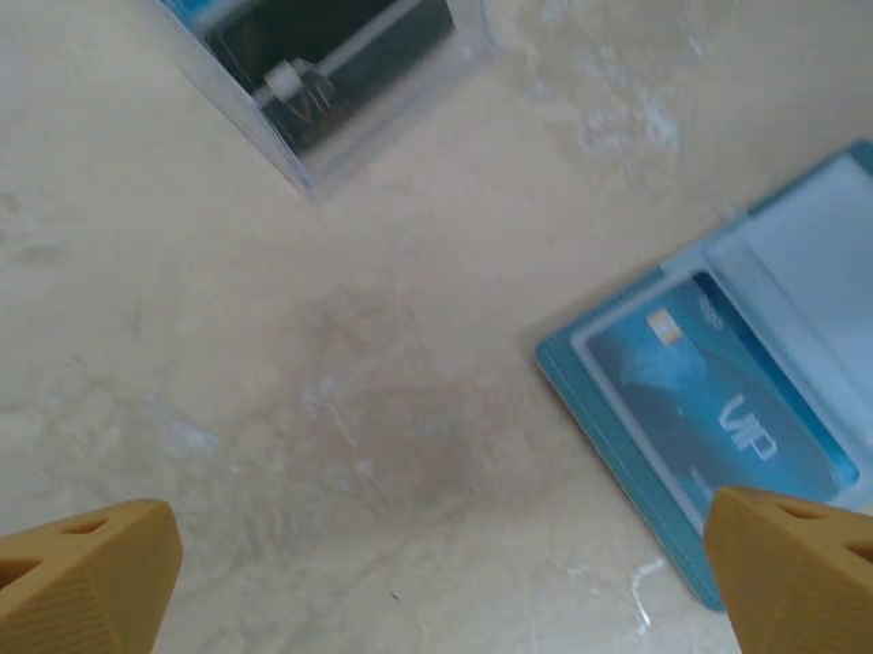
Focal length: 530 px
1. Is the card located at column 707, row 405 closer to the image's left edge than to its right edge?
no
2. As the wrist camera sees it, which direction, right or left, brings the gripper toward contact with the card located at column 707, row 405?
right
